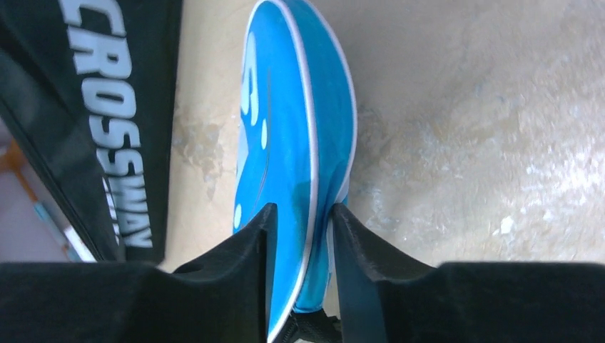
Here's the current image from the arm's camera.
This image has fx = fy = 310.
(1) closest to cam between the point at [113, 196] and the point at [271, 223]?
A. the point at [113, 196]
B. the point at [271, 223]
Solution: B
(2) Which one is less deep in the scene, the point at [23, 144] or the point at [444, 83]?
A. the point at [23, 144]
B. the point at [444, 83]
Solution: B
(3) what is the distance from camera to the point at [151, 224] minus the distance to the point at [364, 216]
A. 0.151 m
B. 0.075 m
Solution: A
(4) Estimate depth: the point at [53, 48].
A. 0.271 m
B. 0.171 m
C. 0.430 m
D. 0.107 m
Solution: A
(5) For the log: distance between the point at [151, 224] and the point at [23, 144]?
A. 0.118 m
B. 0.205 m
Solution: B
